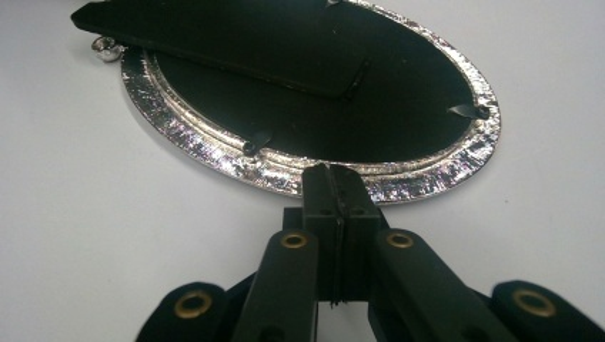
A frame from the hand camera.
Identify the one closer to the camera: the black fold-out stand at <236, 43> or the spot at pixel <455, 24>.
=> The black fold-out stand at <236, 43> is closer.
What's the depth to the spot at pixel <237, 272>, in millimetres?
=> Approximately 101 millimetres.
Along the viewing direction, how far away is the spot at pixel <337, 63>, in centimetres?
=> 14.7 centimetres from the camera.
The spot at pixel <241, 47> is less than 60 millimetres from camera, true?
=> no
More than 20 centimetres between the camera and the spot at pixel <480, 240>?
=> no
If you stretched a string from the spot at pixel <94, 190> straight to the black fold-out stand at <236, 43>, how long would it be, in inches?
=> The distance is about 3.5 inches.
